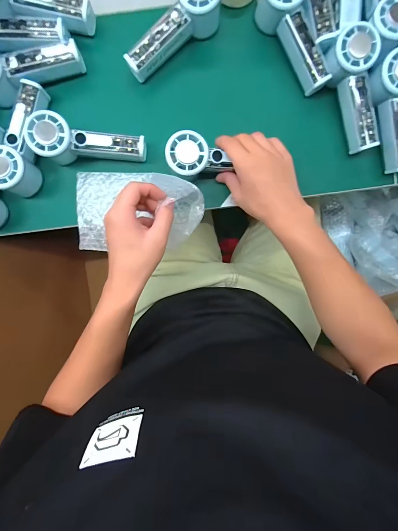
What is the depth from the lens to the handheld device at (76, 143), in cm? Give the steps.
Edge pixels: (23, 127), (145, 160)
True size across the line of sight ≈ 18.4 cm
Size in the image = √((145 − 23)² + (160 − 127)²) = 126 px
Focal length ≈ 270 px
Distance from the camera = focal length × true size / size in the image = 270 × 18.4 / 126 = 39.4 cm
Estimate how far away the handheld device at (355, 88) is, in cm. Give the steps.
Edge pixels: (352, 23), (351, 154)
True size across the line of sight ≈ 18.6 cm
Size in the image = √((352 − 351)² + (154 − 23)²) = 131 px
Distance from the camera = focal length × true size / size in the image = 270 × 18.6 / 131 = 38.3 cm
